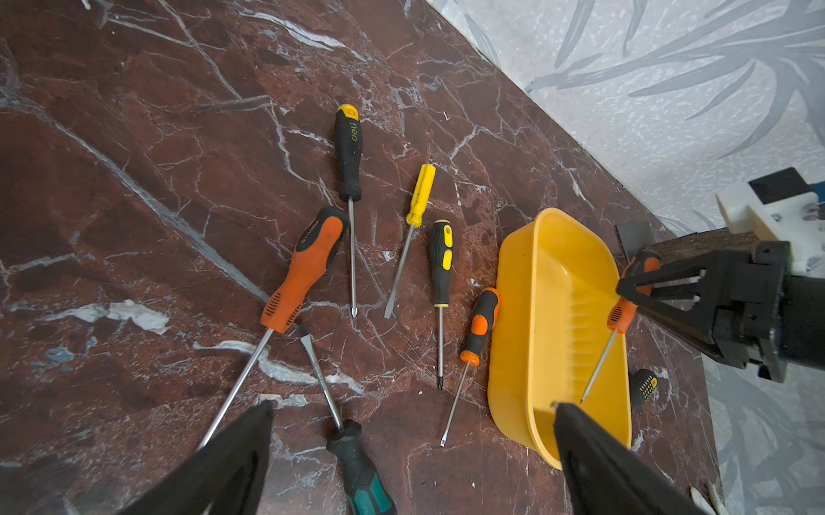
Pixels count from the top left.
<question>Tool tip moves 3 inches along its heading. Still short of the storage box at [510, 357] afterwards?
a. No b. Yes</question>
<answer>b</answer>
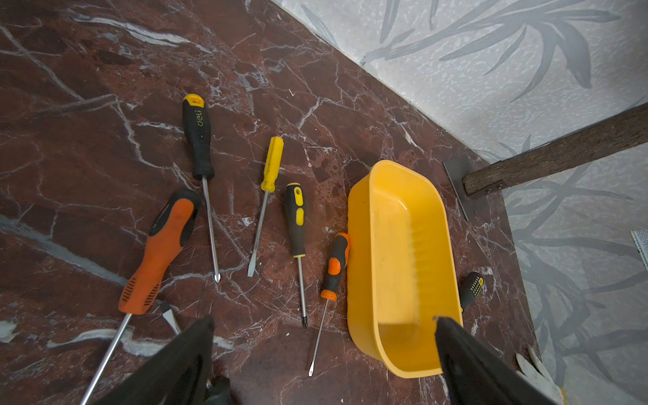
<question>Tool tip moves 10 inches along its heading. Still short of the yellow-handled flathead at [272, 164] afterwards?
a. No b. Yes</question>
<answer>a</answer>
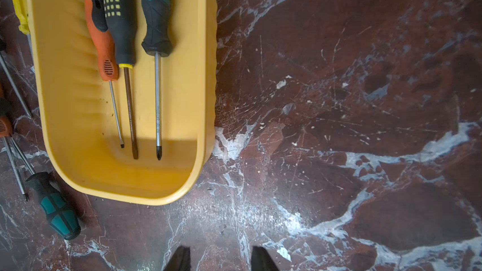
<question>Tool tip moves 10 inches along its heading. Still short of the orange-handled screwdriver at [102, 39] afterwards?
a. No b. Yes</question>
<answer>a</answer>
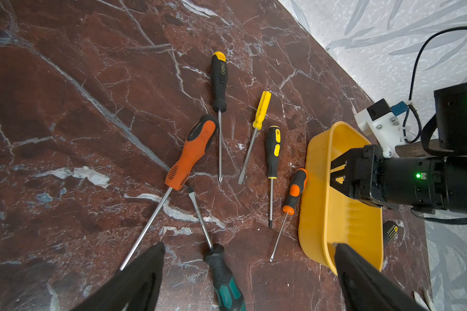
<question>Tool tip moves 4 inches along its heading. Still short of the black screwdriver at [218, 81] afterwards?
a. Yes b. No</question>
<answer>a</answer>
